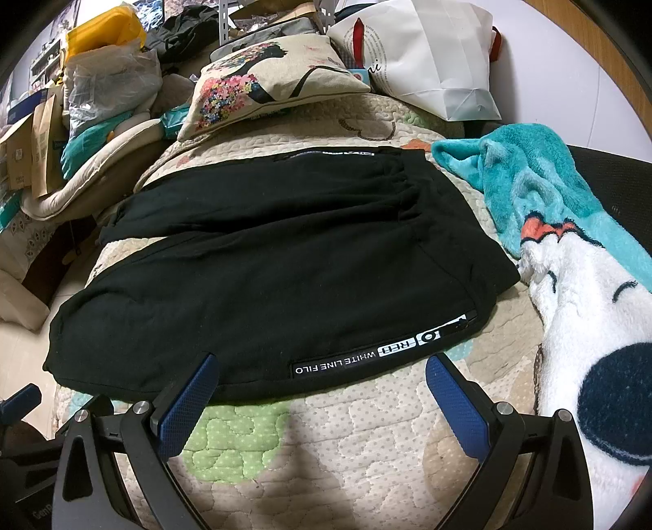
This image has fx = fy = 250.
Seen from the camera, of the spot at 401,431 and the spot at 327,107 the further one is the spot at 327,107.
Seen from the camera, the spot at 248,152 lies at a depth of 15.6 inches.
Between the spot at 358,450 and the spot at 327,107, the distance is 22.8 inches.
